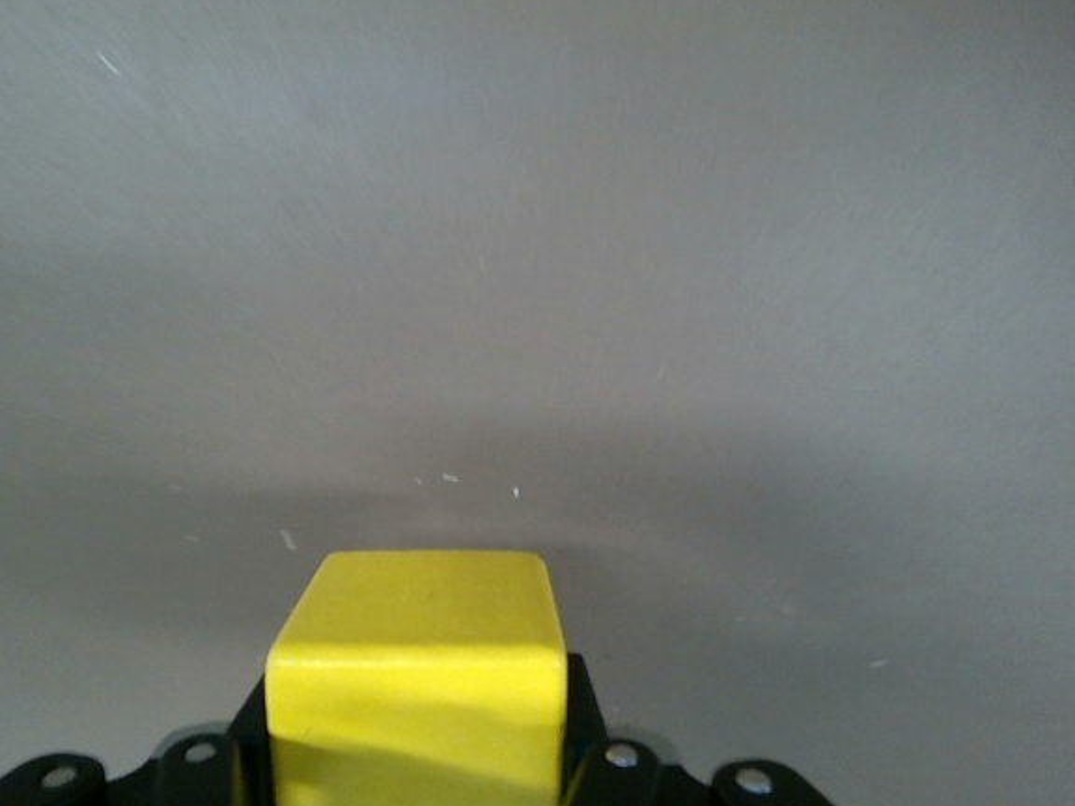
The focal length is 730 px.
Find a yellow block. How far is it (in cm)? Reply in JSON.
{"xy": [417, 661], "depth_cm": 12.2}
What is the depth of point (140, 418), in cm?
21.5
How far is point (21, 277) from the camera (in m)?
0.208
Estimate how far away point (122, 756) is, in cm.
23.8
